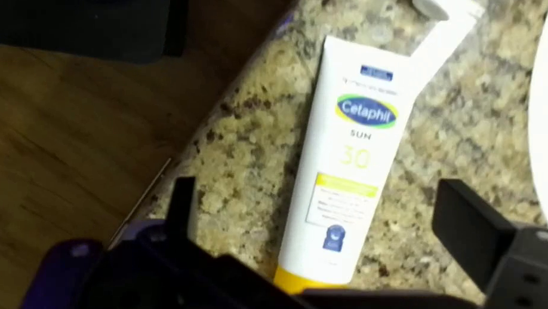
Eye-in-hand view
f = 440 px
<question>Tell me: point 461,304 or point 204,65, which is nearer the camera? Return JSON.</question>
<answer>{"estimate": "point 461,304"}</answer>
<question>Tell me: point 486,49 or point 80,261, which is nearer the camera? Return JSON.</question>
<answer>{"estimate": "point 80,261"}</answer>
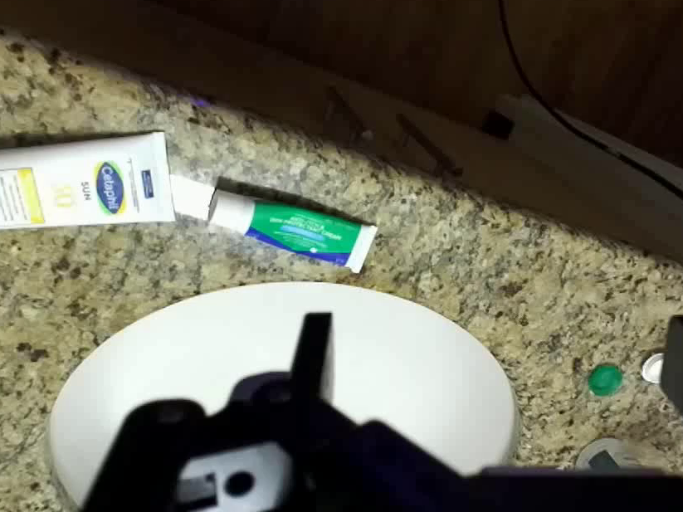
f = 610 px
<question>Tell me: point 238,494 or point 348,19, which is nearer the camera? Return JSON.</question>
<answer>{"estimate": "point 238,494"}</answer>
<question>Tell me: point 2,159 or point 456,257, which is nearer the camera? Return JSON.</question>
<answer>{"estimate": "point 2,159"}</answer>
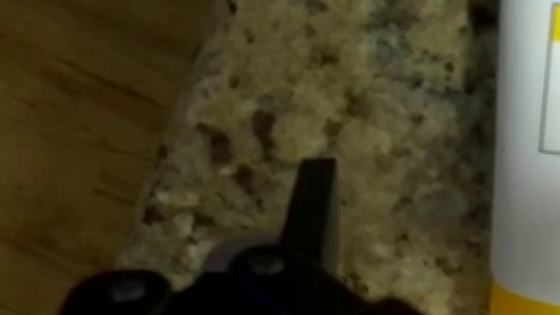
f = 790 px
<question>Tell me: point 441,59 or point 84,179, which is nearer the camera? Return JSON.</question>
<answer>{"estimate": "point 441,59"}</answer>
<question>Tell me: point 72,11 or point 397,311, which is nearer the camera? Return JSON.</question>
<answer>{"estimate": "point 397,311"}</answer>
